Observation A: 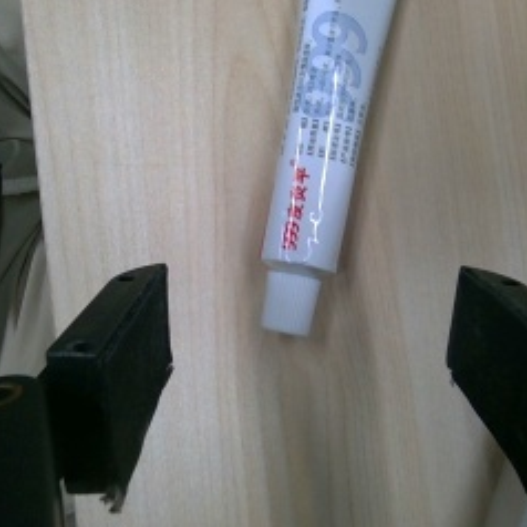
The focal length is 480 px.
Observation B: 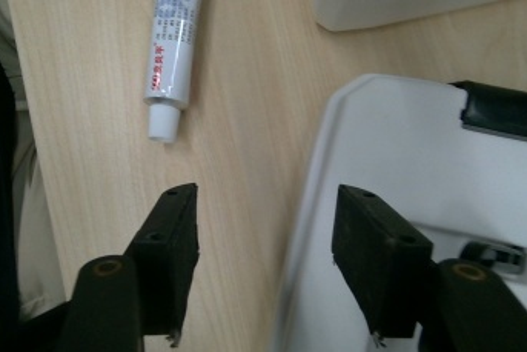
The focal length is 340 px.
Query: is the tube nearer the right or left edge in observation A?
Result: right
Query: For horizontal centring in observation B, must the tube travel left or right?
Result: right
